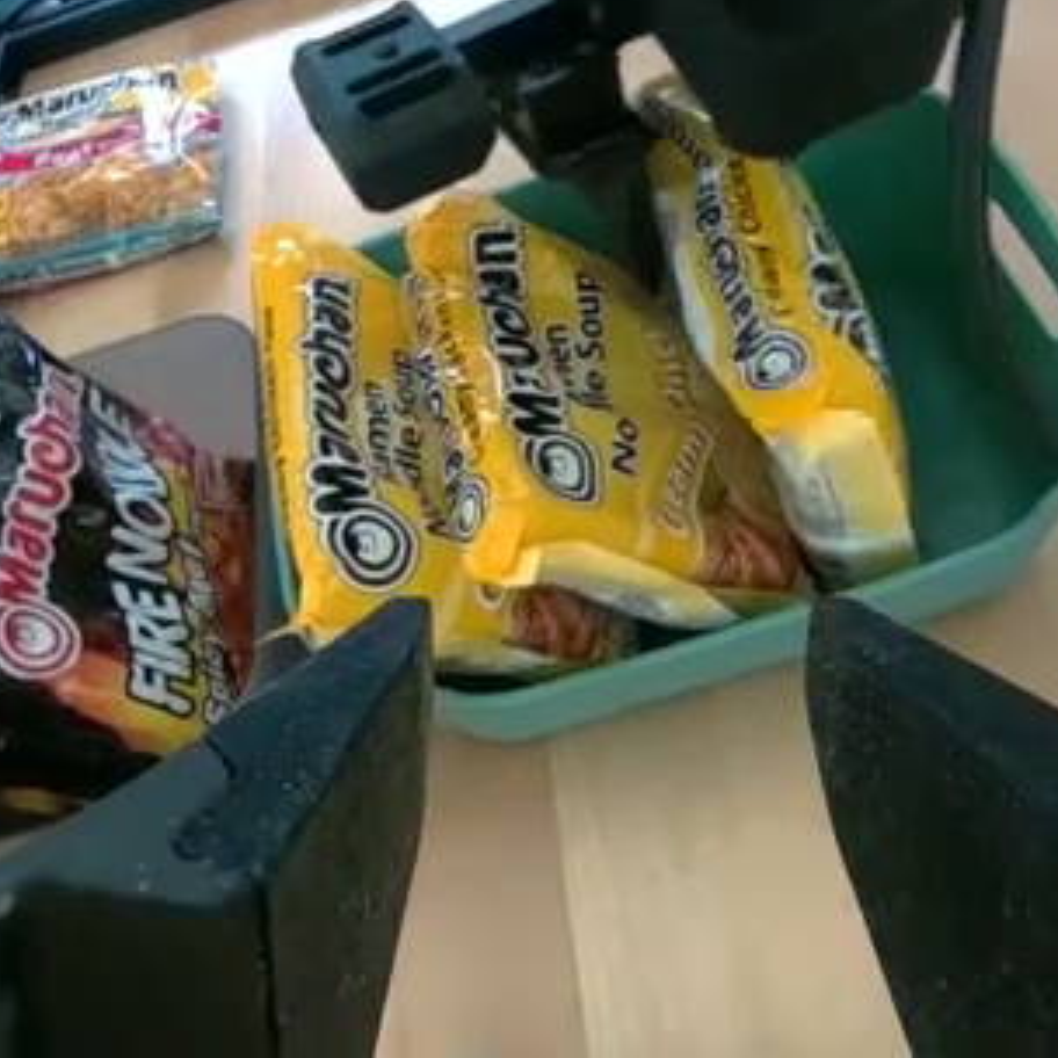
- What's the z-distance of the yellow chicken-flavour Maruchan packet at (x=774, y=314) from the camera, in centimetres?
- In camera coordinates, the yellow chicken-flavour Maruchan packet at (x=774, y=314) has a depth of 25.3 cm.
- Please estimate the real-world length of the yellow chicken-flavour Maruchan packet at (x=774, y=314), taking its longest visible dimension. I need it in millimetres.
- Physically, the yellow chicken-flavour Maruchan packet at (x=774, y=314) is about 129 mm in length.
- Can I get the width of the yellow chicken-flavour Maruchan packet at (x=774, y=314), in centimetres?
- The true width of the yellow chicken-flavour Maruchan packet at (x=774, y=314) is 3.7 cm.
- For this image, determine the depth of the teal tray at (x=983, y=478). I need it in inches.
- The camera sees the teal tray at (x=983, y=478) at a depth of 12.8 in.
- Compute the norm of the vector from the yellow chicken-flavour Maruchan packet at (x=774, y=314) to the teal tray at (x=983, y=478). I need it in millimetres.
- The 3D distance between the yellow chicken-flavour Maruchan packet at (x=774, y=314) and the teal tray at (x=983, y=478) comes to 113 mm.
